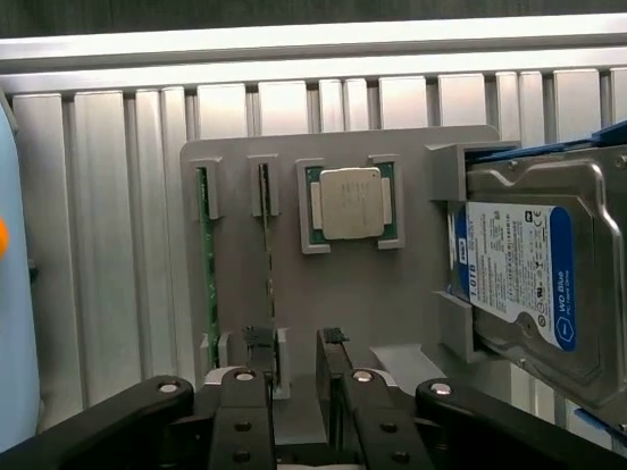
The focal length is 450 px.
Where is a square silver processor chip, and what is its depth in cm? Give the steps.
Location: (351, 191)
Edges: (351, 168), (351, 238)
Size in pixels = 238 - 168 = 70 px
True size ≈ 4.3 cm
Distance = focal length * true size / size in pixels = 450 * 4.3 / 70 = 27.6 cm
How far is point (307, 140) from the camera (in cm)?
28.8
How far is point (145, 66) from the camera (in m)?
0.29
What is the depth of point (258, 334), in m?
0.15
